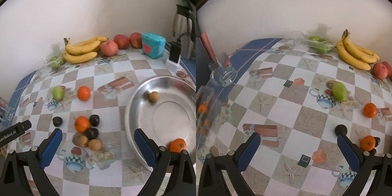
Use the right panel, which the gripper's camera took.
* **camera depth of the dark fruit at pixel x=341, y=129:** 16 centimeters
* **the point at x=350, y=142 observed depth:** 7 centimeters
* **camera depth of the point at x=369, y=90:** 23 centimeters
